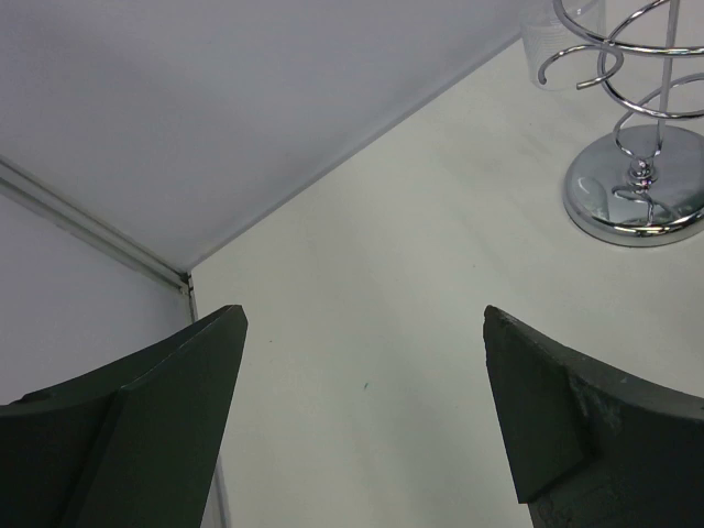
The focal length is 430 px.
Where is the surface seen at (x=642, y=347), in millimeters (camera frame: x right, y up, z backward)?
(253, -73, -376)

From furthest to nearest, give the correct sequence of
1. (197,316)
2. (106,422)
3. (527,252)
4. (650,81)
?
(197,316) → (650,81) → (527,252) → (106,422)

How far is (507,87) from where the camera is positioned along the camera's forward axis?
24.06 inches

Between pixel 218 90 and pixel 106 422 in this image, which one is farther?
pixel 218 90

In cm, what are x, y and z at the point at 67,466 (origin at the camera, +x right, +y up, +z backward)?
(-4.3, -3.0, -6.3)

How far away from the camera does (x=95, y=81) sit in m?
0.518

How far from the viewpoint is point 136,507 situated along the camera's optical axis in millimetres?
83

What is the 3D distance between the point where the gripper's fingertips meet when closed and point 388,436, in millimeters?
330

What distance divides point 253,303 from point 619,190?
1.571 ft

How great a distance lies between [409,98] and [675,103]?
0.360 m

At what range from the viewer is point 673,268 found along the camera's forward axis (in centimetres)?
39.6

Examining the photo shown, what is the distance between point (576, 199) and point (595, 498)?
444mm

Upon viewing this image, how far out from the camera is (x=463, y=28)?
64.3 centimetres

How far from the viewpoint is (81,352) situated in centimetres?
50.0

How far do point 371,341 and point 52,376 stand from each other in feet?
1.127

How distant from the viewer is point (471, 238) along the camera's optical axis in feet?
1.684

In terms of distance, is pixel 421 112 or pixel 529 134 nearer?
pixel 529 134

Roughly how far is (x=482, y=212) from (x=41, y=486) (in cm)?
51.3

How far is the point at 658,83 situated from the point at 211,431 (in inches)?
23.95

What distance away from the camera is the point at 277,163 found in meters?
0.690

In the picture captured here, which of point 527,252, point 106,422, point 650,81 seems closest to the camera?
point 106,422

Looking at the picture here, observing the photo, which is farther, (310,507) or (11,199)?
(11,199)

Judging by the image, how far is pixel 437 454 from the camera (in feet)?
1.341

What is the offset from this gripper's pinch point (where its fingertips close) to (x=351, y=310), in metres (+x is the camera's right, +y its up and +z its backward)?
(-0.009, -0.038, -0.390)

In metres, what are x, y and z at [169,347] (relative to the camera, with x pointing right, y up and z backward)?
(-0.046, -0.020, -0.105)

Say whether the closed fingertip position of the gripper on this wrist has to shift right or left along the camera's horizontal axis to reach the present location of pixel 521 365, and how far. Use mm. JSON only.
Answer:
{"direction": "right", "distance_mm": 41}

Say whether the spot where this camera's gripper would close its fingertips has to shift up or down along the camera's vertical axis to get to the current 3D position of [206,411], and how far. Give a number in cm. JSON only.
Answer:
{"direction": "down", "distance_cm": 2.1}
